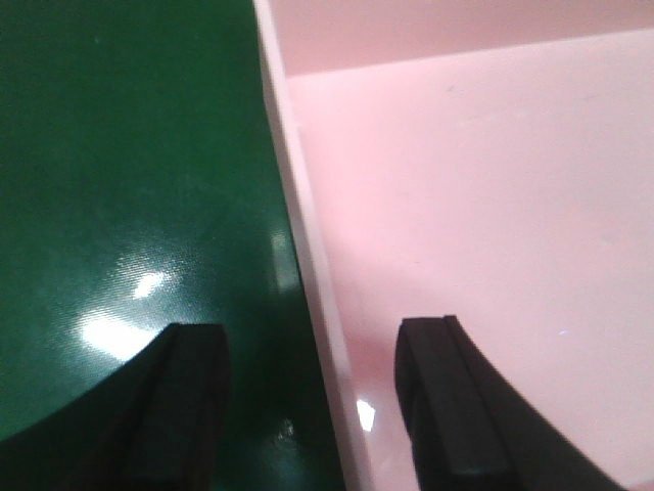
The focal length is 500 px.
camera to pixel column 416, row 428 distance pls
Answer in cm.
About 9 cm from the camera.
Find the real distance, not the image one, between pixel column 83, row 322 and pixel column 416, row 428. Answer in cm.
Somewhere around 17 cm.
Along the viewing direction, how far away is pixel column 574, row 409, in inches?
Maybe 9 in.
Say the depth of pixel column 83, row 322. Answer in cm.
22 cm from the camera.
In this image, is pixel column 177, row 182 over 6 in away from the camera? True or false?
true
